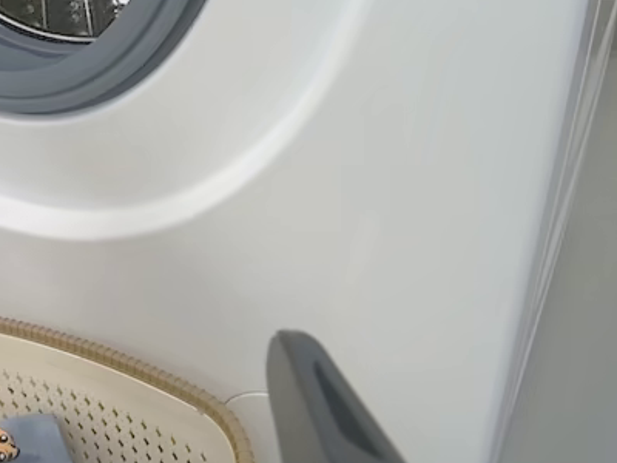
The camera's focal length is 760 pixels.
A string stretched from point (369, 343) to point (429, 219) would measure 89mm.
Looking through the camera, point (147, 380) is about 474mm away.
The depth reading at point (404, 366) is 408mm.
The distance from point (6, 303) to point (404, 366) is 282mm.
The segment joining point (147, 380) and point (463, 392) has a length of 186mm.
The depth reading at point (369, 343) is 408mm.
